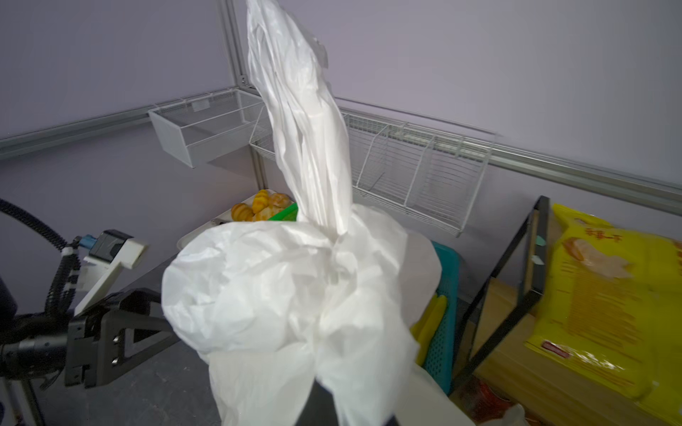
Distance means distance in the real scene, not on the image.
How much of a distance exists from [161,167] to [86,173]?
151 millimetres

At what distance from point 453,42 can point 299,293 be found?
20.23 inches

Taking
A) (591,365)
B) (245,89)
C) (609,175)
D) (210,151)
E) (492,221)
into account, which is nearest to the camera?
(591,365)

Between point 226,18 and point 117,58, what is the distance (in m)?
0.292

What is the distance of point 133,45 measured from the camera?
55.2 cm

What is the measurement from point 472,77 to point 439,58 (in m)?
0.071

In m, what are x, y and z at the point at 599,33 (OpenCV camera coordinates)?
(0.359, -0.227, 0.335)

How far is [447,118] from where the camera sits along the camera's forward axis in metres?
0.495

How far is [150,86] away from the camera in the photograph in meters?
0.602

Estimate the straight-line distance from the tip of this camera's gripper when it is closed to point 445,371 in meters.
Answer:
0.443

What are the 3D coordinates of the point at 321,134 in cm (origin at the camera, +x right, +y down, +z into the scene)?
(-0.9, -2.7, 9.8)

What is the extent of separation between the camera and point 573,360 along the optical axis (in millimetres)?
218

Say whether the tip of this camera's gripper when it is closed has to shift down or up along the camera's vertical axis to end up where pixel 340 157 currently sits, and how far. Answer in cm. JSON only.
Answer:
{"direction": "up", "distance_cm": 6.9}

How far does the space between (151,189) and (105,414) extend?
47.9 cm

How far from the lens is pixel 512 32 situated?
0.384m

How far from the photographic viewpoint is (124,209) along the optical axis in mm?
638

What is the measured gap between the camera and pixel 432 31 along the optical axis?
1.453 ft

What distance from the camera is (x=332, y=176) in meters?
0.097

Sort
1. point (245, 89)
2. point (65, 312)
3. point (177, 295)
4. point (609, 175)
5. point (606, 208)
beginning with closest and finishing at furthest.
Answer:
point (177, 295) < point (65, 312) < point (609, 175) < point (606, 208) < point (245, 89)

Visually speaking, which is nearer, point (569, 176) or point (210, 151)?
point (569, 176)

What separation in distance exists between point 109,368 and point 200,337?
0.916ft

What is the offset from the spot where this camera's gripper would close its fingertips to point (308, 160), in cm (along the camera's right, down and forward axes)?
(-1.4, -6.8, 0.6)

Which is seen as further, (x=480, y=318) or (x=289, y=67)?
(x=480, y=318)

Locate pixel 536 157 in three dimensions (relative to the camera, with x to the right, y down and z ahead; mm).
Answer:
(344, -80, 428)

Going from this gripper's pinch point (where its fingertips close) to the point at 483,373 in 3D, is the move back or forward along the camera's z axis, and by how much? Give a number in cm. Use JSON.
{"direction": "back", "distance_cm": 1.7}

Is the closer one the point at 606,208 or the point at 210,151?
the point at 606,208

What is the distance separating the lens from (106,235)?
0.938 feet
